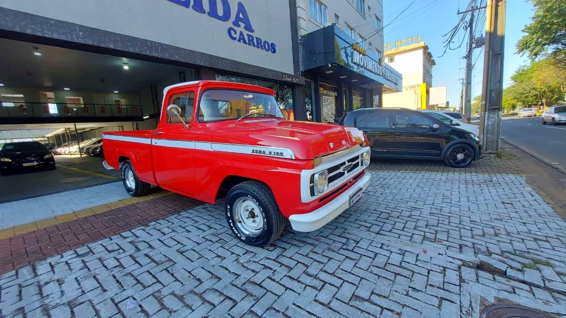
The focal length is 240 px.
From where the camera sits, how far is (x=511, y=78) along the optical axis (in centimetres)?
5162

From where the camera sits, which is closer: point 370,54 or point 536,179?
point 536,179

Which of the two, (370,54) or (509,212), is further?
(370,54)

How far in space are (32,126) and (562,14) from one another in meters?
43.7

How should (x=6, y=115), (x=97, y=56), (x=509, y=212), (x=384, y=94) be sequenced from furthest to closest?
1. (x=384, y=94)
2. (x=6, y=115)
3. (x=97, y=56)
4. (x=509, y=212)

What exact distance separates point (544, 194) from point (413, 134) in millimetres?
3094

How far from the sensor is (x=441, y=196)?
4.52 m

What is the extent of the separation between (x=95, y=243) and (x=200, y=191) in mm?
1580

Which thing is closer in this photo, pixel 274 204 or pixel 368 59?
pixel 274 204

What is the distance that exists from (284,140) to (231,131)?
0.80 meters

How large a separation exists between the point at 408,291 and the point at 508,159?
8.31 metres

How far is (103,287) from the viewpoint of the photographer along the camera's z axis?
2.36 m

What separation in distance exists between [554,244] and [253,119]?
407 centimetres

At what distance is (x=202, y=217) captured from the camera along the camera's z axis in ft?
13.1

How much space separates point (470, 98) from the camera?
16109 millimetres

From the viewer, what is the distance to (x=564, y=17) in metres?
19.9

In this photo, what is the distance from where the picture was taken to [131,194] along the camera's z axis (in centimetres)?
531

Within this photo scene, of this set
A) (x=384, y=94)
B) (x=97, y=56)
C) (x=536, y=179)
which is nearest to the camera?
(x=536, y=179)

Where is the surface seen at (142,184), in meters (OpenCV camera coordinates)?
(-3.02, 0.55, 5.04)

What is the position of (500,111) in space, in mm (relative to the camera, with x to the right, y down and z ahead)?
(7243, -1569, 7832)

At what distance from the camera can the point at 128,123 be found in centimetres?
1855

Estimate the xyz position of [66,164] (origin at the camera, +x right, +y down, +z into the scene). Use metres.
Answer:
(-12.32, 0.31, 13.35)

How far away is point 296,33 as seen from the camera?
39.1 feet
